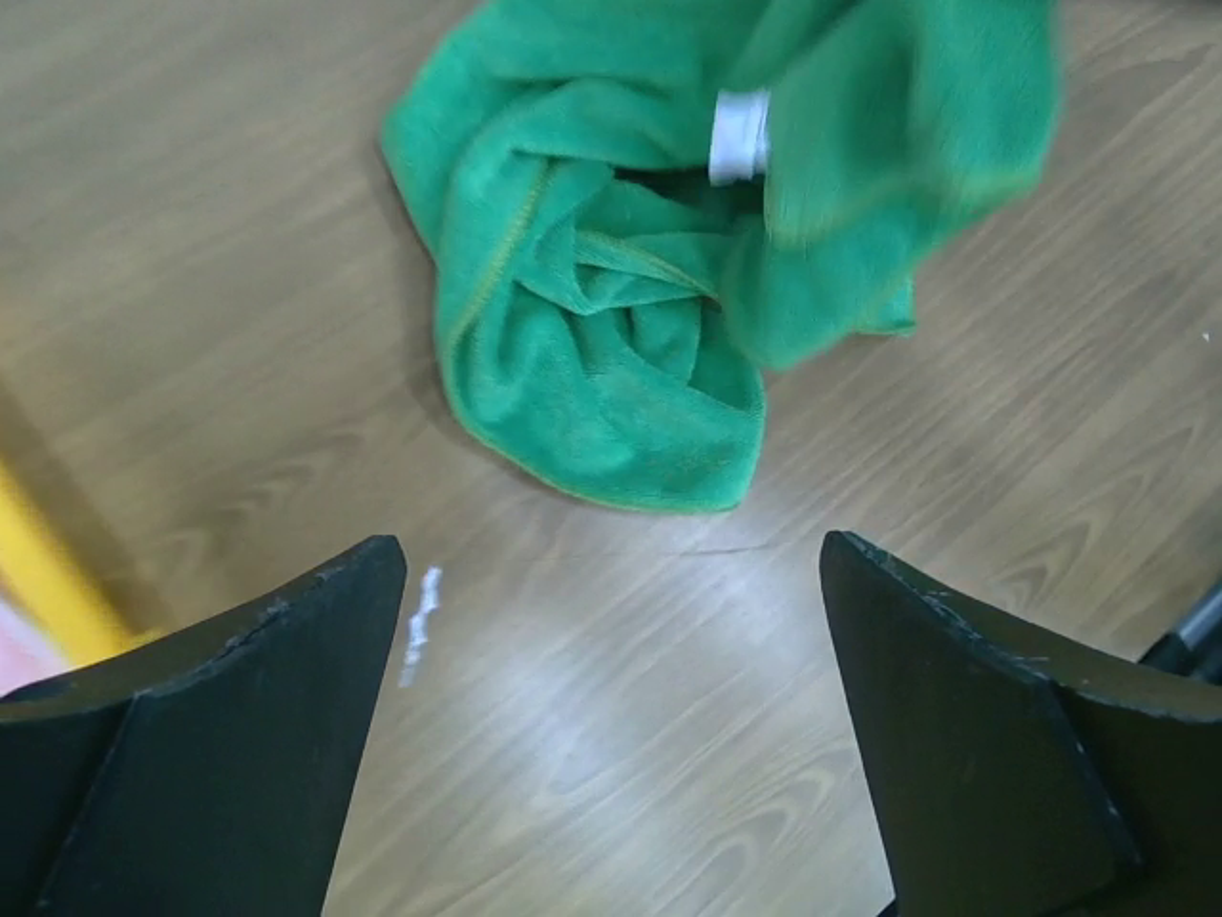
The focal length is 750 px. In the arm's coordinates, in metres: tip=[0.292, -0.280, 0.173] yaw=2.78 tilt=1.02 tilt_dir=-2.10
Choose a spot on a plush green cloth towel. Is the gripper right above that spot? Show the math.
Plush green cloth towel: at (617, 295)
Going straight down, the gripper lands at: (507, 546)
Gap right in the image ≈ 0.040 m
Gap up in the image ≈ 0.098 m
Image right, in the arm's axes = (cos(yaw), sin(yaw)) = (cos(2.78), sin(2.78)) = (-0.935, 0.354)
Image up, in the arm's axes = (-sin(yaw), cos(yaw)) = (-0.354, -0.935)
Move = gap right × image right + gap up × image up = 0.040 × (-0.935, 0.354) + 0.098 × (-0.354, -0.935) = (-0.072, -0.077) m
New position = tip + move = (0.292, -0.280) + (-0.072, -0.077) = (0.220, -0.357) m
Length of the move = √((-0.072)² + (-0.077)²) = 0.105 m
Lined up (within 0.02 m)? 0.105 ≥ 0.02, so no
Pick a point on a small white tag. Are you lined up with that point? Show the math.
Small white tag: at (739, 148)
Going straight down, the gripper lands at: (507, 546)
Gap right in the image ≈ 0.065 m
Gap up in the image ≈ 0.130 m
Image right, in the arm's axes = (cos(yaw), sin(yaw)) = (cos(2.78), sin(2.78)) = (-0.935, 0.354)
Image up, in the arm's axes = (-sin(yaw), cos(yaw)) = (-0.354, -0.935)
Move = gap right × image right + gap up × image up = 0.065 × (-0.935, 0.354) + 0.130 × (-0.354, -0.935) = (-0.107, -0.099) m
New position = tip + move = (0.292, -0.280) + (-0.107, -0.099) = (0.185, -0.379) m
Length of the move = √((-0.107)² + (-0.099)²) = 0.146 m
Lined up (within 0.02 m)? 0.146 ≥ 0.02, so no
